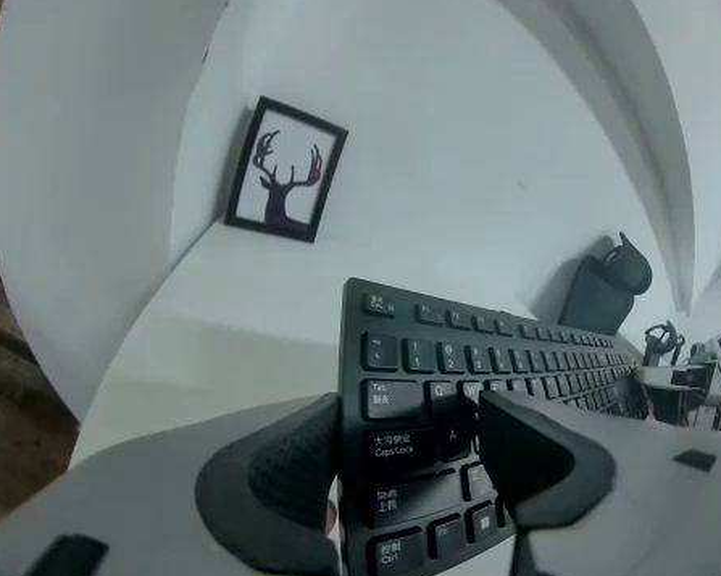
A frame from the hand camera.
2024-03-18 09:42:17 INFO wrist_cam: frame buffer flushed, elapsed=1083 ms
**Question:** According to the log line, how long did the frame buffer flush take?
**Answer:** 1083 ms

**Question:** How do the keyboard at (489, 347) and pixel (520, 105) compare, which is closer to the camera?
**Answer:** keyboard at (489, 347)

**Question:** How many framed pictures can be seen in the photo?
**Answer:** Just one

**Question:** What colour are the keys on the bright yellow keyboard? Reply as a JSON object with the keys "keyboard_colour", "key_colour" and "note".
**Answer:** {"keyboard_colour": "black", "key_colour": "black", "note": "The keyboard is black, not bright yellow."}

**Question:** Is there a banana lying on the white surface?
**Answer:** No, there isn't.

